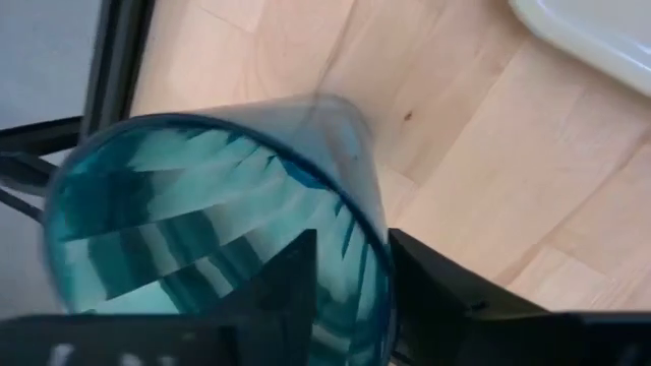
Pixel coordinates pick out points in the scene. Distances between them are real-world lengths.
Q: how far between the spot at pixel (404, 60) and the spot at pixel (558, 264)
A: 17.1 centimeters
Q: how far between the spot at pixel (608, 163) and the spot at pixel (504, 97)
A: 7.5 centimeters
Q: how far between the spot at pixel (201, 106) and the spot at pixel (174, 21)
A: 5.3 centimeters
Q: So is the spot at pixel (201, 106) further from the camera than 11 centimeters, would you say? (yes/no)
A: yes
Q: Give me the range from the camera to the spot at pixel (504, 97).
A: 18.9 centimeters
